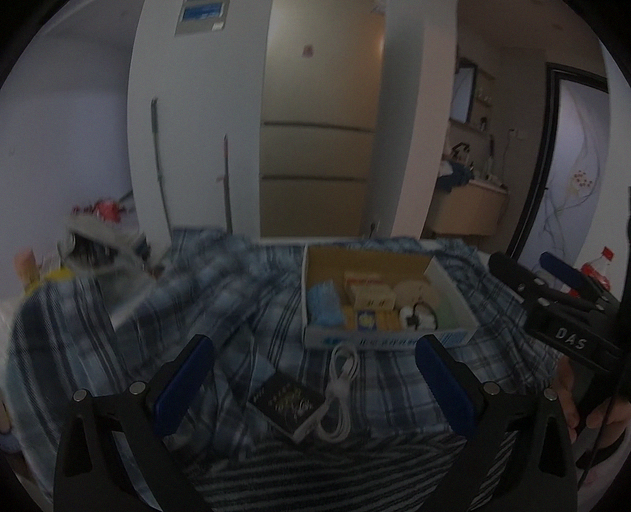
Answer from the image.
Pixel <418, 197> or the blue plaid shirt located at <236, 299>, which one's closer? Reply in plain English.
The closer one is the blue plaid shirt located at <236, 299>.
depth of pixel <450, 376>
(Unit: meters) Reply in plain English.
Estimated at 0.072 meters.
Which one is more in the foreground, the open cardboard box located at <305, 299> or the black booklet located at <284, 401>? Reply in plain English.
The black booklet, by the look of it.
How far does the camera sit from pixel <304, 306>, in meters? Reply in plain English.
That's 0.280 meters.
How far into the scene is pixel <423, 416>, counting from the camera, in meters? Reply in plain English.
I'd say 0.208 meters.
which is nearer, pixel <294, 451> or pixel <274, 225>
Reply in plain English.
Looks like pixel <294, 451>.
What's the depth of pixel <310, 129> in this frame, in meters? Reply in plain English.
It's 0.939 meters away.
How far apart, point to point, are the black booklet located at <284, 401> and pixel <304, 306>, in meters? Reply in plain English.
Approximately 0.117 meters.
